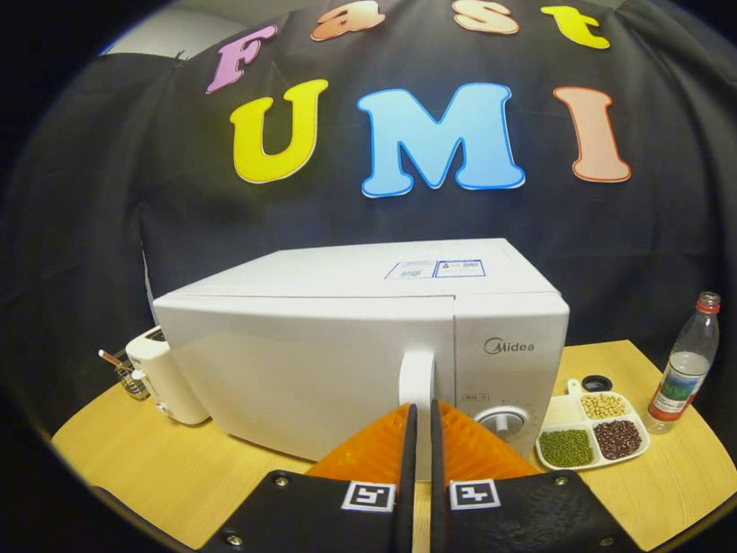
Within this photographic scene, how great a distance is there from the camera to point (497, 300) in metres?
0.158

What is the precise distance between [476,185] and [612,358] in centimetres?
46.6

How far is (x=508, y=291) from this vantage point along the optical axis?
170mm

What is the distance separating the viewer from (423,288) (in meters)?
0.194

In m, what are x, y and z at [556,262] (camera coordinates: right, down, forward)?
(0.376, -0.037, 0.509)

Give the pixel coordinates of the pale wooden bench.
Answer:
(173, 475)

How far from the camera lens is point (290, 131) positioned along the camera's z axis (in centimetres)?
66.3

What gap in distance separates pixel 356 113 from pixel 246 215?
1.332 ft

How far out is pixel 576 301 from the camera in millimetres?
501

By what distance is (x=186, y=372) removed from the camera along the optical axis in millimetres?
276

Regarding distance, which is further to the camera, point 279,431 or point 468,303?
point 279,431

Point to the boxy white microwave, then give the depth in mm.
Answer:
(345,350), 184 mm

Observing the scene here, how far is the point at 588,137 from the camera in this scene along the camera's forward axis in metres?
0.438

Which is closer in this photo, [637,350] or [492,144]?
[637,350]

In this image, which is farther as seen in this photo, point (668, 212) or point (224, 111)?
point (224, 111)

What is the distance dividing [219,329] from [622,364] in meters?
0.567

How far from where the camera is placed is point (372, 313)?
17.0 centimetres

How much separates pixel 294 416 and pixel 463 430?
0.181 m

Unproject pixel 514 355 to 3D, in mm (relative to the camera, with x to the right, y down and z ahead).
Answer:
(85, 54, 153)

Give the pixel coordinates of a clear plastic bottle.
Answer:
(683, 368)
